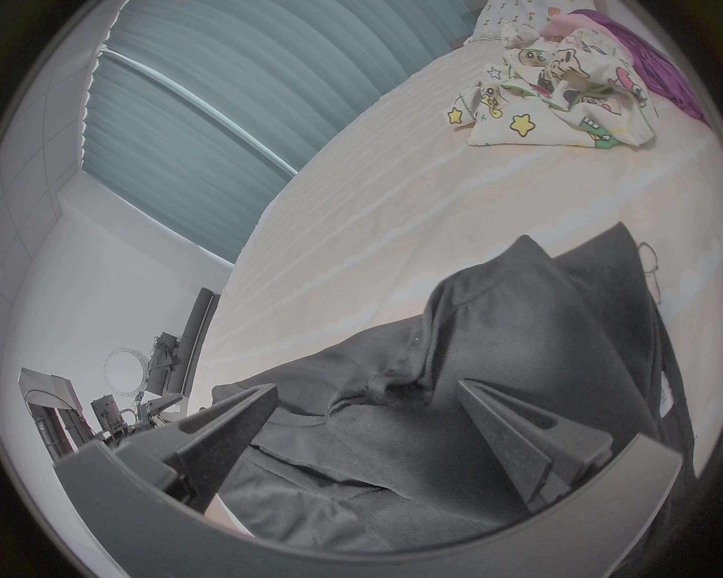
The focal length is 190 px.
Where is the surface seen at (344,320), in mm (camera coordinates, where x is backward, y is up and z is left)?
(-185, -29, 16)

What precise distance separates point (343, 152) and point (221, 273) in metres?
2.31

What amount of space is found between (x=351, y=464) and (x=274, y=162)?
172.6 centimetres

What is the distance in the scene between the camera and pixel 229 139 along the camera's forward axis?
41.28 inches

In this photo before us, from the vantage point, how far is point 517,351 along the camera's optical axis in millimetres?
75

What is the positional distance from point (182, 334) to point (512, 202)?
8.601 ft

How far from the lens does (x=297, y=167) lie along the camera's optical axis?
1.32m

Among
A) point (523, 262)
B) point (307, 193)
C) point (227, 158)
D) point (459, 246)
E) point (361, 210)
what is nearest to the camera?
point (523, 262)

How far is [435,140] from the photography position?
0.22 m

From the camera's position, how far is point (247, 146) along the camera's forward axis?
3.701 feet

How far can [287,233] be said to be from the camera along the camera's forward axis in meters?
0.48

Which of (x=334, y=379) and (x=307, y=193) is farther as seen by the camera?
(x=307, y=193)

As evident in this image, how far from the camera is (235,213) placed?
5.336 feet

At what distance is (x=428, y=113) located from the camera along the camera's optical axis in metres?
0.28

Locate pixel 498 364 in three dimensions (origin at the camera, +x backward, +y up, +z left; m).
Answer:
(-0.080, -0.037, -0.067)

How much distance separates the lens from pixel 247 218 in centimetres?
169.0

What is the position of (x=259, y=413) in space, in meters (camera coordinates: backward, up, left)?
(-0.071, -0.055, 0.045)

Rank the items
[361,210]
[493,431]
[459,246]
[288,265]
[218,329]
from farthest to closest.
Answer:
[218,329], [288,265], [361,210], [459,246], [493,431]

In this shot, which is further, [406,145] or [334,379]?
[406,145]

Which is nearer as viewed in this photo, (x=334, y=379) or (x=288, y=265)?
(x=334, y=379)

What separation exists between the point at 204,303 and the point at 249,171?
1.48 meters

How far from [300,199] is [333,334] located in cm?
54.6

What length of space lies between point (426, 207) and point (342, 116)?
137.9cm
